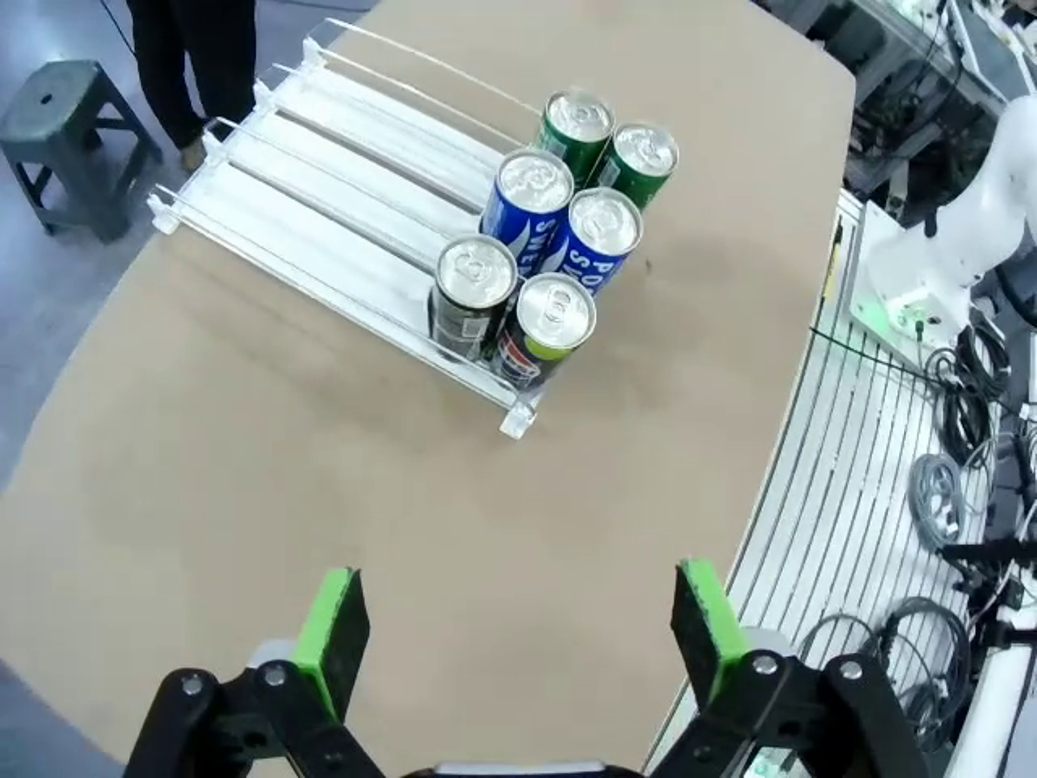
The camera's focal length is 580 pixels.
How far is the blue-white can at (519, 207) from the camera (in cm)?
38.1
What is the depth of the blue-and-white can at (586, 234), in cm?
37.1
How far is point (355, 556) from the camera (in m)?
0.419
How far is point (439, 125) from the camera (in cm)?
51.9
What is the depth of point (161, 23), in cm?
87.6
